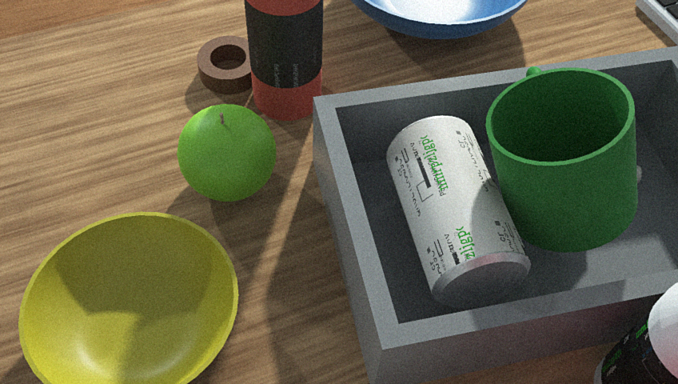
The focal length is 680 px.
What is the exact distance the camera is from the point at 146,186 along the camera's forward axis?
540 millimetres

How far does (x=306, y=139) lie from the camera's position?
0.57 m

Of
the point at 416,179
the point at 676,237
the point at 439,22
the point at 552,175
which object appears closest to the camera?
the point at 552,175

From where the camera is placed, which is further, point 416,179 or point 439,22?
point 439,22

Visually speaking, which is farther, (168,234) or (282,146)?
(282,146)

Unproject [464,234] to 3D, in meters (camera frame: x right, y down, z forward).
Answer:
(0.078, 0.027, 0.422)

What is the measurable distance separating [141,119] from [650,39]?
1.598 feet

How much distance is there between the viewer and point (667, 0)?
2.201 feet

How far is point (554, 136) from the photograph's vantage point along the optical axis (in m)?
0.49

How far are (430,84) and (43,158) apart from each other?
31.7cm

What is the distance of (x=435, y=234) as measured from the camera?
0.43 m

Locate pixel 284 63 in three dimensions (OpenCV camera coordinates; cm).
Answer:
(-4.3, -10.0, 52.9)

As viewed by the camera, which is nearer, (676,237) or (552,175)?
(552,175)

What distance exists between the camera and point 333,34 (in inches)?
25.57

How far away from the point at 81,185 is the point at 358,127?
225 millimetres

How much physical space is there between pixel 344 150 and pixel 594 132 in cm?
17.4

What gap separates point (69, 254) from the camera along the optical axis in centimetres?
46.8

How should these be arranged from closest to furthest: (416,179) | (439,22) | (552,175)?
1. (552,175)
2. (416,179)
3. (439,22)

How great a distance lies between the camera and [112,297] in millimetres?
479

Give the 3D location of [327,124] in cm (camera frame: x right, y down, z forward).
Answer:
(-0.8, -4.8, 48.6)

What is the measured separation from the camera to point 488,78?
1.699 ft

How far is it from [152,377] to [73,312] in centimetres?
7.5

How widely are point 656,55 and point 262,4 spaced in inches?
12.30
